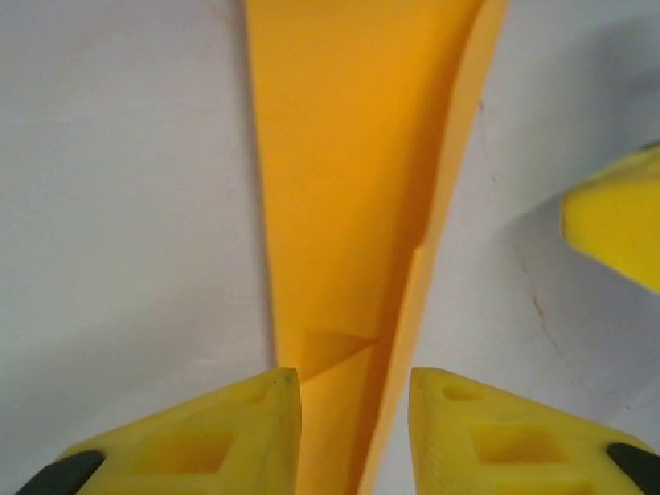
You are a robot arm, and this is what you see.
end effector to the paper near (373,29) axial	7 cm
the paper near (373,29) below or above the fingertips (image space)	above
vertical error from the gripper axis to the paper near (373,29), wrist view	up: 5 cm
